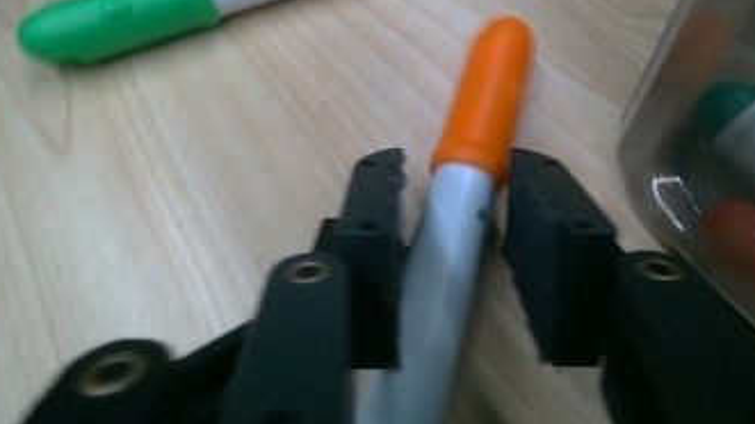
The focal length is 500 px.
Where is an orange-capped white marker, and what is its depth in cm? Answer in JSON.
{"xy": [407, 395], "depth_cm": 7.0}
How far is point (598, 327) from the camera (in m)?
0.070
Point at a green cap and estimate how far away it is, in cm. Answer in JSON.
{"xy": [117, 19], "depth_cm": 12.4}
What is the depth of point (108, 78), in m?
0.131
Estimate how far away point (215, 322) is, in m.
0.102
